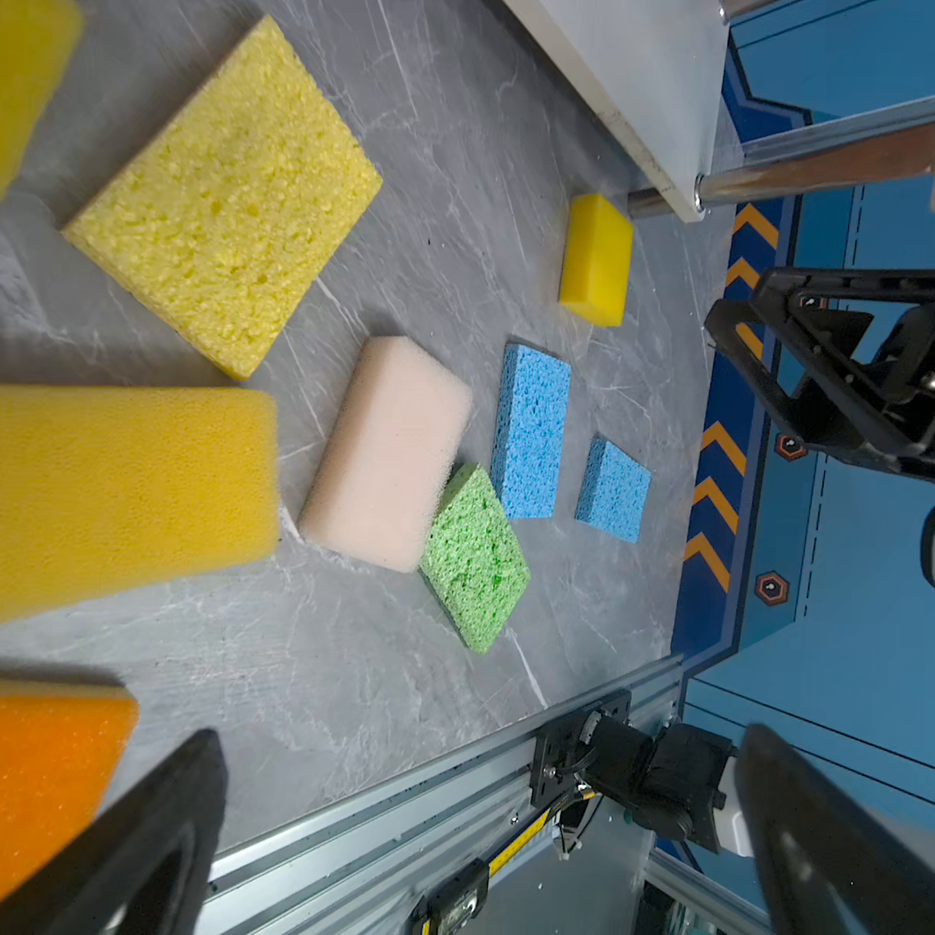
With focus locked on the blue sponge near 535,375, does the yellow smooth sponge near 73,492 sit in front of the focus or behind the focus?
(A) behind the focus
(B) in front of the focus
(B)

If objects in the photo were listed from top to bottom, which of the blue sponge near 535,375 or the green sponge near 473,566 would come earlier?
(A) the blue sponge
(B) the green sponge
(A)

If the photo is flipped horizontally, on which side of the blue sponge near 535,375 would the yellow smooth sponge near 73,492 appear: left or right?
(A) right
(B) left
(A)

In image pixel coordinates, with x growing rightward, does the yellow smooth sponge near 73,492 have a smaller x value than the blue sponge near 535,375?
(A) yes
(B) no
(A)

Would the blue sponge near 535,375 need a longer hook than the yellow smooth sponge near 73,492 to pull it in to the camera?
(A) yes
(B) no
(A)

